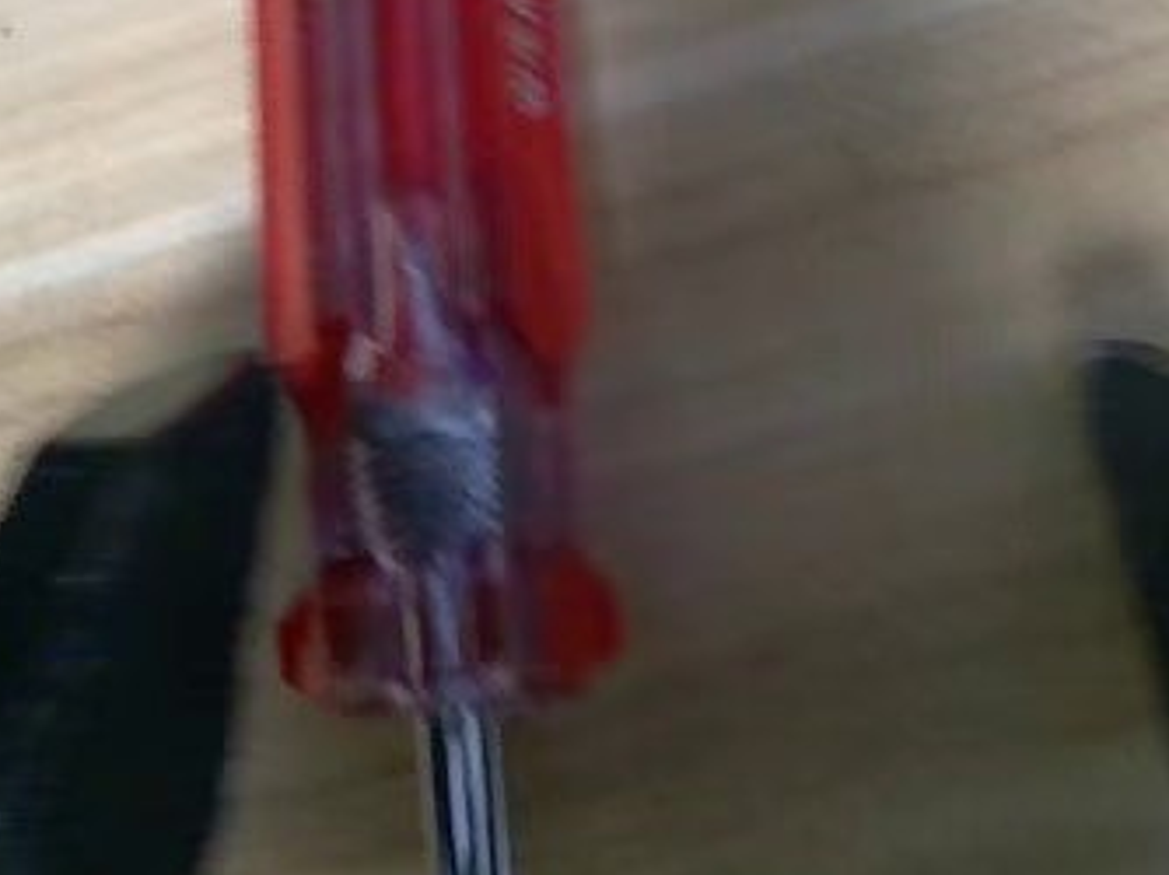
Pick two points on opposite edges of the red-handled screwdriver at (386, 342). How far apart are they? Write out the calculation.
Real span ~ 2.3 cm
Edges: (268, 348), (582, 334)
Span in pixels = sqrt((582 - 268)**2 + (348 - 334)**2) = 314 px
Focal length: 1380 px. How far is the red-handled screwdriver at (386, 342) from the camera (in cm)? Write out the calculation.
Depth = focal length * real span / span in pixels = 1380 * 2.3 / 314 = 10.1 cm
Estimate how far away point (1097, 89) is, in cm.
11.5
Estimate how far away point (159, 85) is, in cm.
12.5
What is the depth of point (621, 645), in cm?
10.5
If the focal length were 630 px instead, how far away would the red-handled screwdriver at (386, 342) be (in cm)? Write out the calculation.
Depth = focal length * real span / span in pixels = 630 * 2.3 / 314 = 4.6 cm
